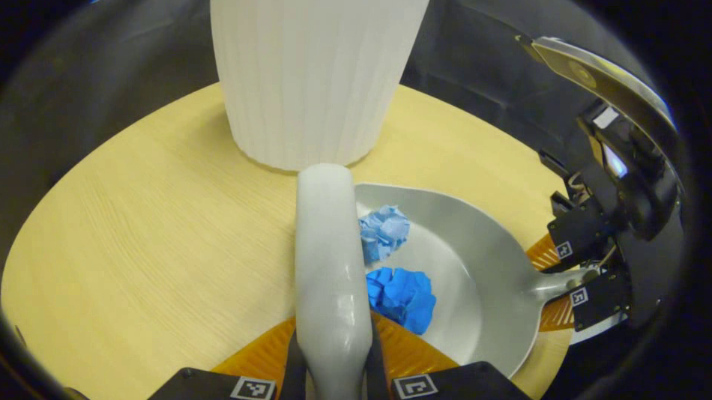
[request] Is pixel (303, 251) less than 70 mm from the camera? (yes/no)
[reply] no
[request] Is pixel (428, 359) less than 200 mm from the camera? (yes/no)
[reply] yes
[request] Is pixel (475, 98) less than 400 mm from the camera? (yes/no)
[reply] no
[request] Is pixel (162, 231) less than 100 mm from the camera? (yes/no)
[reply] no
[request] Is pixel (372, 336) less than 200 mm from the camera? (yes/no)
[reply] yes
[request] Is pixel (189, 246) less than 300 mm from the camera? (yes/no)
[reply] yes
